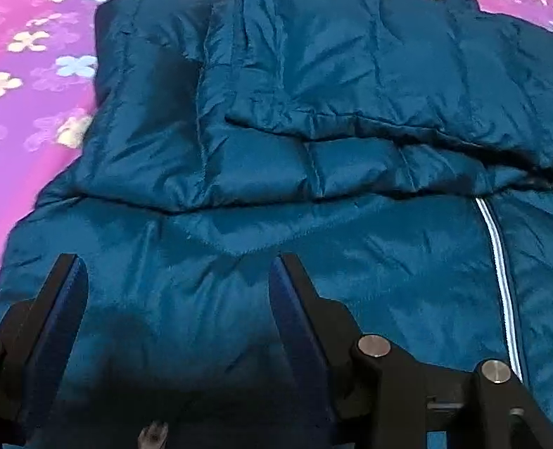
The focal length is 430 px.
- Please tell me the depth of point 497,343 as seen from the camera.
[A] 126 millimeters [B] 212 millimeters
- [B] 212 millimeters
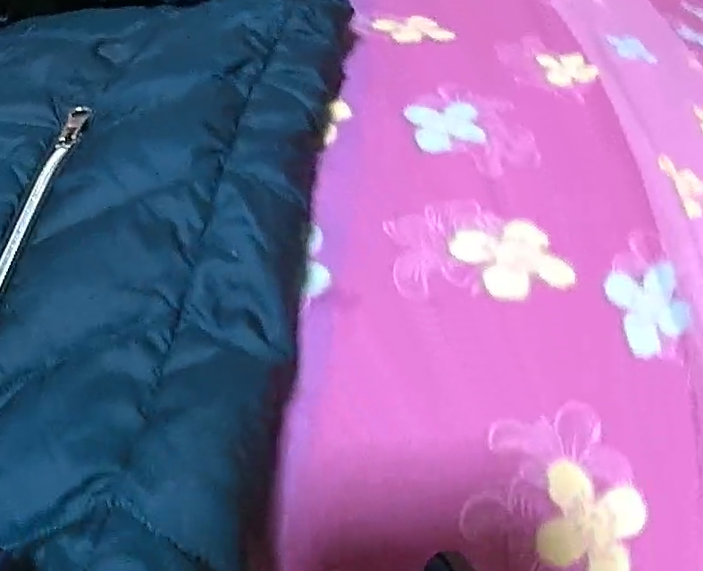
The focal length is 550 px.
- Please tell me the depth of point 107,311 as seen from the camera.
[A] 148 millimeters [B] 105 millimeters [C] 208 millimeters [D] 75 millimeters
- [A] 148 millimeters
